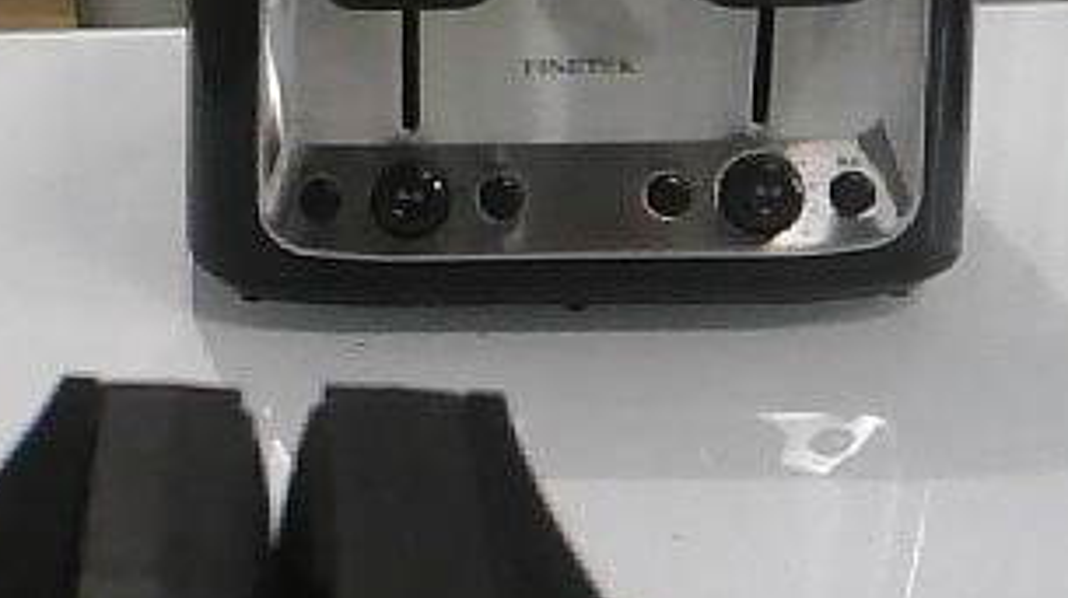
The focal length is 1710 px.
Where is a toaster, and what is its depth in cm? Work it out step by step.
Position in the image: (579, 12)
Opposite edges: (190, 12), (968, 12)
Span in pixels = 968 − 190 = 778 px
Real span ≈ 25.1 cm
Depth = focal length × real span ÷ span in pixels = 1710 × 25.1 ÷ 778 = 55.2 cm
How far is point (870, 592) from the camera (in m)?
0.442
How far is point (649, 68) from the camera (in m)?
0.563
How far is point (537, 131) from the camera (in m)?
0.572
